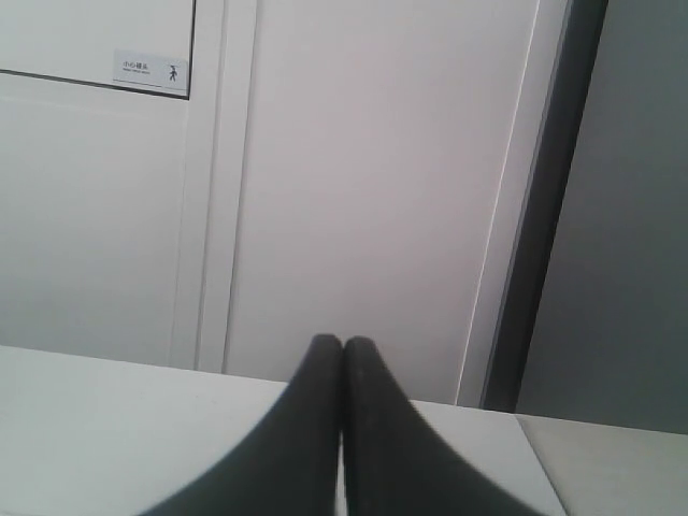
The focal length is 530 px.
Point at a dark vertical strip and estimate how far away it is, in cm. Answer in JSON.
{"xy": [548, 203], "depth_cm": 90.2}
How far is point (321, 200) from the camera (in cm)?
101.0
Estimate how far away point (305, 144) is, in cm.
99.2
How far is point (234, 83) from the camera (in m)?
0.985
